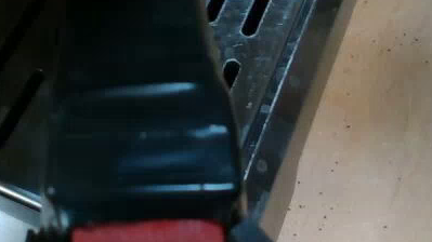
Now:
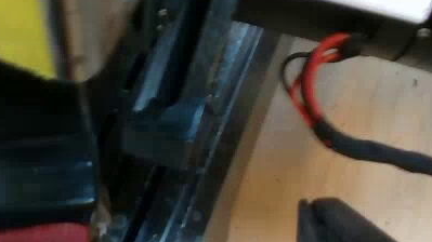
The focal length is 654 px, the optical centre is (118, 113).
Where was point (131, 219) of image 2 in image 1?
hidden
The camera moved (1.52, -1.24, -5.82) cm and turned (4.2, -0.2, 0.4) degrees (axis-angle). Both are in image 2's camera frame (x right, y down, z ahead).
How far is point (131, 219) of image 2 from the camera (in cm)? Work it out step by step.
Match in image 1: hidden, so can't triangulate
Estimated depth ~ 27.9 cm
